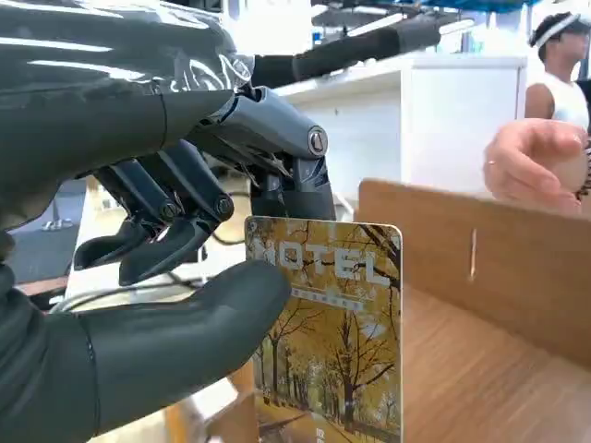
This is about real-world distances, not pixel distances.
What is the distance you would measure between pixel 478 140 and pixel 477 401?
1.294 feet

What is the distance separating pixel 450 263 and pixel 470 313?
0.03 metres

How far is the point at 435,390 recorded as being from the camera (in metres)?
0.17

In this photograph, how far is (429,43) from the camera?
1.611ft

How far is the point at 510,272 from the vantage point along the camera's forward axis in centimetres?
19.0

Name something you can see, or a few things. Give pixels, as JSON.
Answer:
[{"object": "card", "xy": [328, 333]}]

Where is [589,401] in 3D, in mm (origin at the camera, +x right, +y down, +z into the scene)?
(110, 67, 146)

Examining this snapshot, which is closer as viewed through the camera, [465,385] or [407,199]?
[465,385]

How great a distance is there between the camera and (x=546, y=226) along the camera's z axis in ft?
0.57

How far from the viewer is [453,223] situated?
0.709 feet

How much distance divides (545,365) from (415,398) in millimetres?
57

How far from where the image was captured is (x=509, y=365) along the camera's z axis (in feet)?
0.56

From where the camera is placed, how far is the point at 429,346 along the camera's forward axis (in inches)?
7.66

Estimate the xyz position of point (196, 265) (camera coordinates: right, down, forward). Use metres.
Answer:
(-0.108, 0.048, 0.428)

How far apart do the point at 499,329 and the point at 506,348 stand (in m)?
0.01

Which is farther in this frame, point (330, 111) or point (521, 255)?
point (330, 111)

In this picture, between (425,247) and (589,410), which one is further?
(425,247)

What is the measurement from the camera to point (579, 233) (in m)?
0.16
